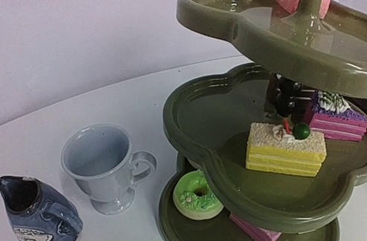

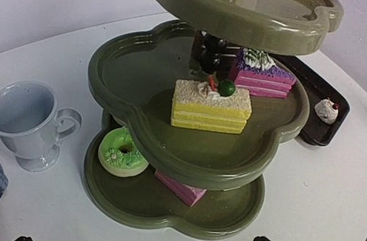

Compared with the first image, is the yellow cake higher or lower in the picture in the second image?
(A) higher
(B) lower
A
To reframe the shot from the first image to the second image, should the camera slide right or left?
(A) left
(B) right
B
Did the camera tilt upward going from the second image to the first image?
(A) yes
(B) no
A
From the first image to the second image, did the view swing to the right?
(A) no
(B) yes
B
